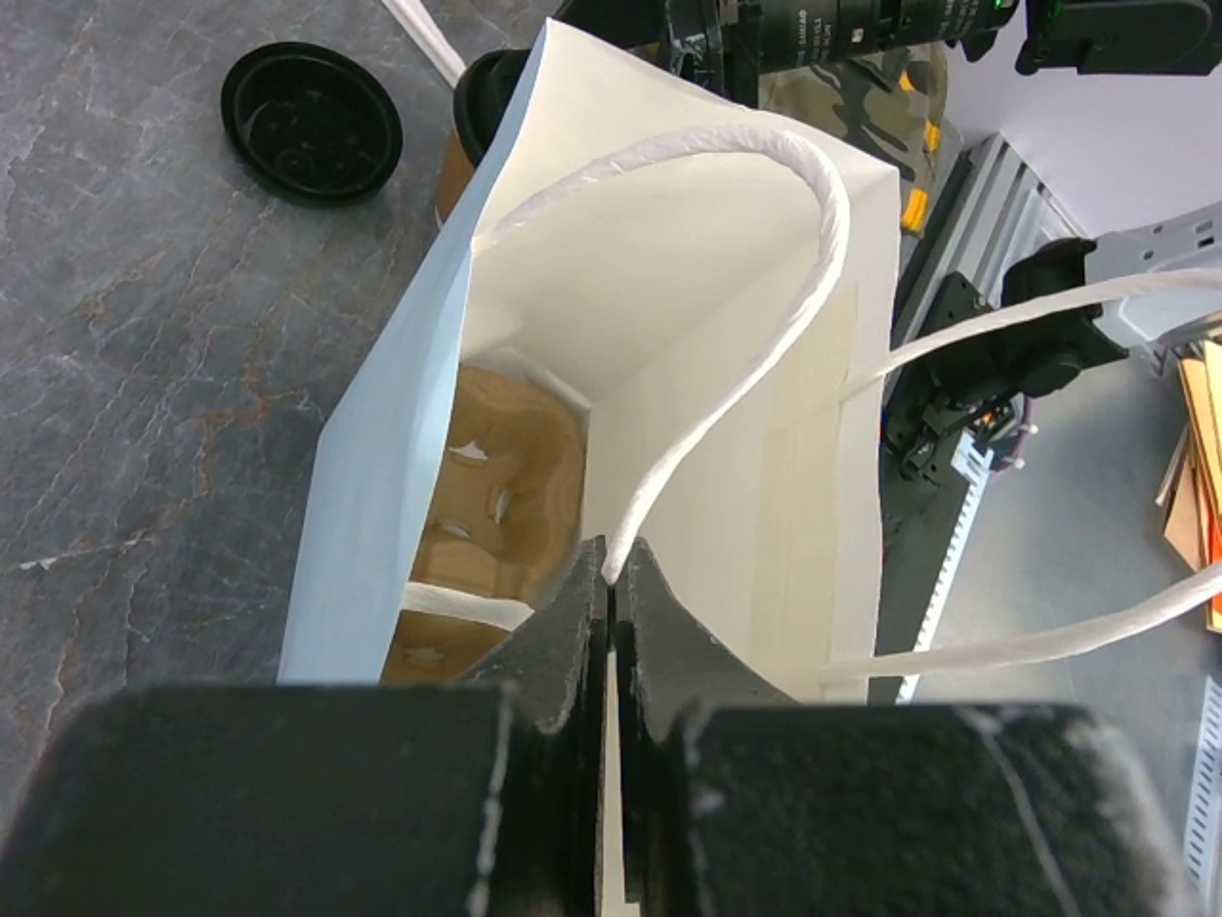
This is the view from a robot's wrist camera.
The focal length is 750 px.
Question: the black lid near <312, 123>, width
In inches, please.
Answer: 3.5in

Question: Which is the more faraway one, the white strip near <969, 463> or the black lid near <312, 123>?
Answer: the white strip

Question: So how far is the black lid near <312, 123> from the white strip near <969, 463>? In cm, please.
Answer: 54.0cm

